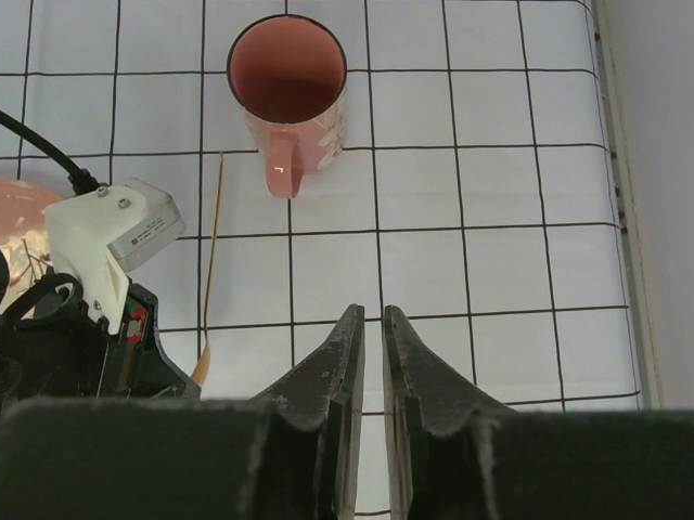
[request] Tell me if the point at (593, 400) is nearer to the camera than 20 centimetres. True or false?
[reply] False
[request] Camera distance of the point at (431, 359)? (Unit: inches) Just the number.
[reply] 3.8
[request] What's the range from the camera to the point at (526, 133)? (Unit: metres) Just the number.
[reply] 0.459
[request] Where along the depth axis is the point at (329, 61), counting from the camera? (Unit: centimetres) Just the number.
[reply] 36.6
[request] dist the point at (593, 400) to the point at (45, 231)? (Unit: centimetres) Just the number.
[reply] 51.9
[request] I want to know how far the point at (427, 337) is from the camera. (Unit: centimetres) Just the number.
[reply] 42.5
